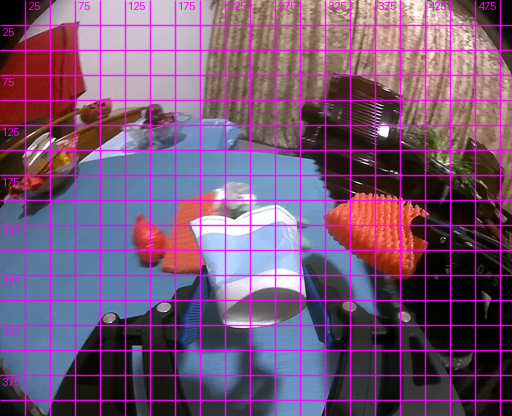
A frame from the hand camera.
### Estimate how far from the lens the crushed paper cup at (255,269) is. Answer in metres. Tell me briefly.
Roughly 0.099 meters.

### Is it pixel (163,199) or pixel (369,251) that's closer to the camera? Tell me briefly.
Pixel (369,251), it seems.

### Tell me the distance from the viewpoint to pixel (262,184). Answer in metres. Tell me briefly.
Around 0.431 meters.

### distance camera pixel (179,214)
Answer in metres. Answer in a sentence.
I'd estimate 0.291 meters.

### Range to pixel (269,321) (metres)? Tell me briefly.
Estimated at 0.109 meters.

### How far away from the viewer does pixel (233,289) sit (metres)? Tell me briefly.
Roughly 0.091 meters from the viewpoint.

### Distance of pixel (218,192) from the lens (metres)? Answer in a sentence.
The depth is 0.330 meters.

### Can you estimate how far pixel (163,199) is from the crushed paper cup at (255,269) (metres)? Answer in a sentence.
It's about 0.328 meters.

